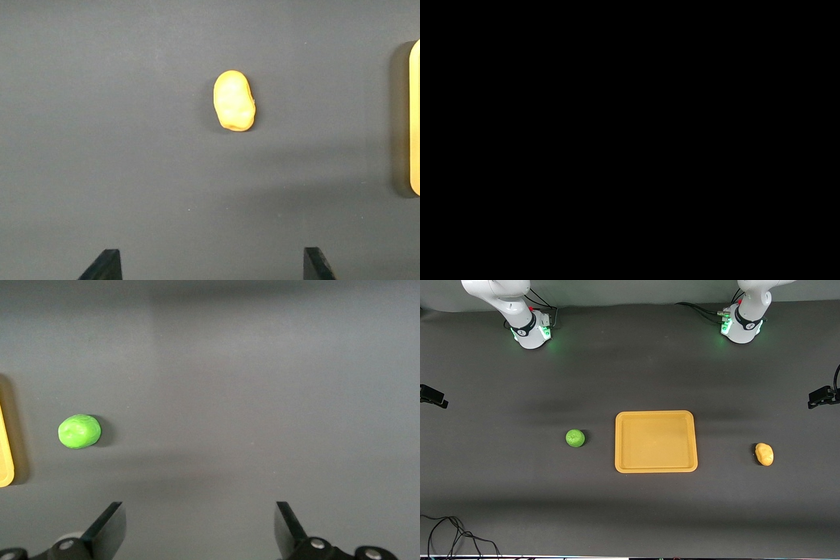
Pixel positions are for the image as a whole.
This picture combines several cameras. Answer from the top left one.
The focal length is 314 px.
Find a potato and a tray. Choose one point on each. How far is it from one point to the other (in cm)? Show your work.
Potato: pixel (234, 100), depth: about 46.3 cm
Tray: pixel (415, 115), depth: about 48.4 cm
Difference across the image: about 28.3 cm
Depth difference = 48.4 - 46.3 = 2.1 cm
Straight-line distance = sqrt(difference across the image^2 + depth difference^2) = sqrt(28.3^2 + 2.1^2) = 28.4 cm
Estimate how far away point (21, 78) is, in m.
0.503
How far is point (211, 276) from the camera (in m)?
0.574
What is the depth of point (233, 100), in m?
0.463
